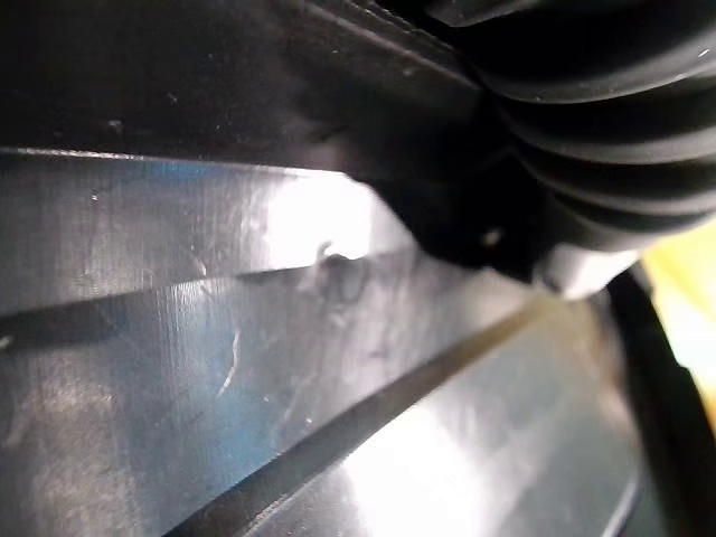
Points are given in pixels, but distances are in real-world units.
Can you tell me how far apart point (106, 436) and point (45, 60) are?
0.240 feet

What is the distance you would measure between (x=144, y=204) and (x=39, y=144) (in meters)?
0.022

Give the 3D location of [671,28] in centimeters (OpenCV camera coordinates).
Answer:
(5.8, -4.8, 6.4)

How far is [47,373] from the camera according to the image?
6.2cm

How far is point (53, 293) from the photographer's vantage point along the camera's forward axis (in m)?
0.065

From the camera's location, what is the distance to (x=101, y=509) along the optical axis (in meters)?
0.062

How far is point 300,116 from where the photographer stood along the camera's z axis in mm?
89

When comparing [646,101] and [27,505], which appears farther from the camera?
[646,101]

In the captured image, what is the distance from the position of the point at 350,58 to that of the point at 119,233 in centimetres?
6.6

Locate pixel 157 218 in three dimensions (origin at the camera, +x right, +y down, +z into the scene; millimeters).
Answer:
(-49, -14, 78)

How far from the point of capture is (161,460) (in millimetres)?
68

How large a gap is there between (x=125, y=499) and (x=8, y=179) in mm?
66

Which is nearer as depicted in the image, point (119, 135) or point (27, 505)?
point (27, 505)

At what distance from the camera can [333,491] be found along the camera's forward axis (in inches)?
3.24

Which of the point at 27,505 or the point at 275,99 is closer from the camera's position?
the point at 27,505

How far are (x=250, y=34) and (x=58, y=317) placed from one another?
0.068 m

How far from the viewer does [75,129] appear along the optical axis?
0.236 ft

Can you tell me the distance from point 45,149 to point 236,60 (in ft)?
0.145

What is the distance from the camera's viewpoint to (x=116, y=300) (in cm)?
7.1

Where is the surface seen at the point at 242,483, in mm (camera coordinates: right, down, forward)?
(-28, 46, 76)

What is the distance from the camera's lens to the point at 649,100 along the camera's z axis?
81 mm
